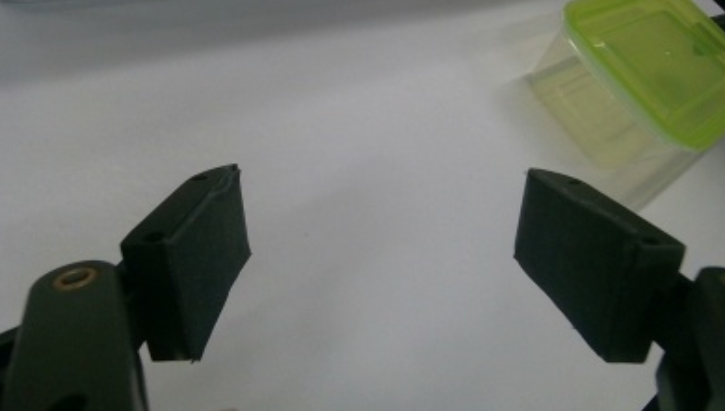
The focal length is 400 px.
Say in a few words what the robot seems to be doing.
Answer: reaching with an open, empty gripper
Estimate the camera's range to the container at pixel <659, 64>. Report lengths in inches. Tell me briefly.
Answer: The container at pixel <659, 64> lies at roughly 9.6 in from the camera.
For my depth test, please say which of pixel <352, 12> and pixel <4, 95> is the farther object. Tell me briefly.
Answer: Comparing pixel <352, 12> with pixel <4, 95>, the object at greater depth is pixel <352, 12>.
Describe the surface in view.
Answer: It is a plain, smooth white surface with soft shadows.
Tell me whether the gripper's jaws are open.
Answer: Yes, the jaws are wide apart.
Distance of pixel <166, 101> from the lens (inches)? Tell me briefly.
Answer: Along the camera's viewing axis, pixel <166, 101> is 7.1 in out.
